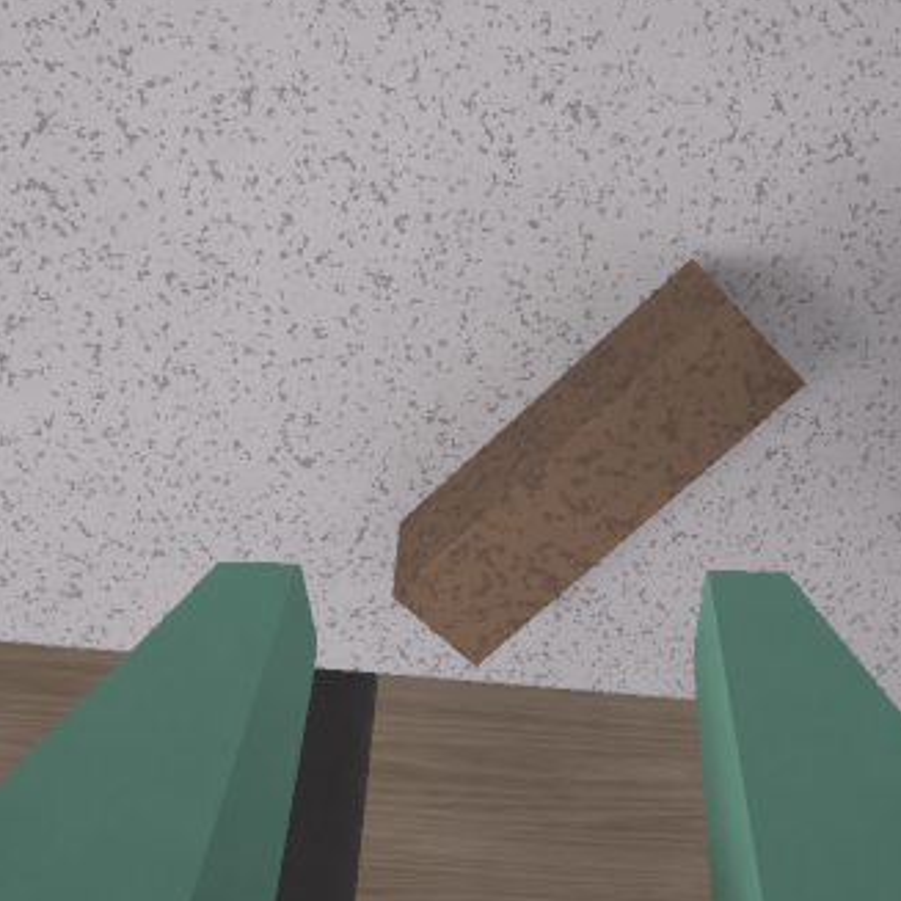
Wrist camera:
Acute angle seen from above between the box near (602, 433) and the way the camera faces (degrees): 45°
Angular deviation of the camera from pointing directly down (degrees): 24°
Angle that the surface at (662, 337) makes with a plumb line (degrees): 1°
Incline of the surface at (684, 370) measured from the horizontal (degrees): 0°
